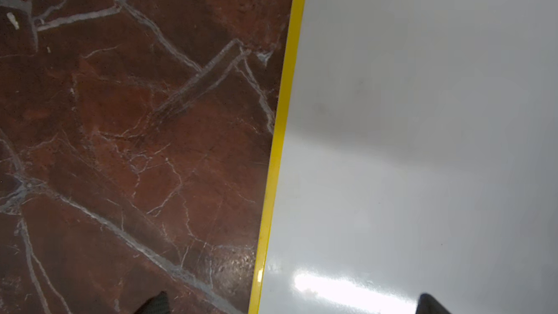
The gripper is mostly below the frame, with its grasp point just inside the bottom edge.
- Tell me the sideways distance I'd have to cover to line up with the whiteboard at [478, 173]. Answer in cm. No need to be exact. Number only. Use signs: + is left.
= -10
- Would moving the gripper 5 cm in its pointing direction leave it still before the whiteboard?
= yes
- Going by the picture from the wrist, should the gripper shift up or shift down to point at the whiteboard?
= up
